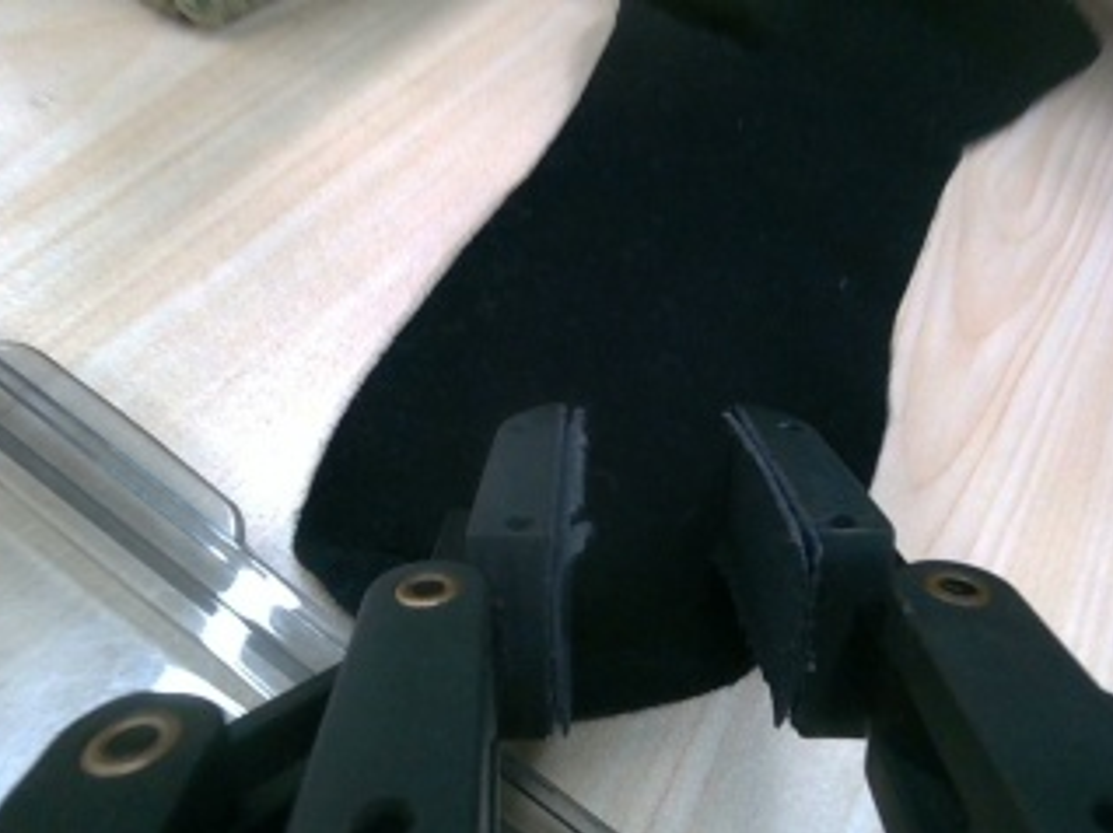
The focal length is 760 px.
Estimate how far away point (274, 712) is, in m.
0.06
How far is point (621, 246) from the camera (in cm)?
14.4
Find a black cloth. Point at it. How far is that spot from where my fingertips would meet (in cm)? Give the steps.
Where the fingertips would meet: pixel (643, 470), depth: about 11.4 cm
Black cloth: pixel (673, 288), depth: about 14.2 cm
Forward = object depth - fingertip depth = 14.2 - 11.4 = 2.8 cm
Right of the fingertips: about 0.8 cm
Down from the fingertips: about -3.2 cm
Straight-line distance = sqrt(forward^2 + right^2 + down^2) = sqrt(2.8^2 + 0.8^2 + (-3.2)^2) = 4.3 cm
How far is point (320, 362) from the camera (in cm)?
12.0
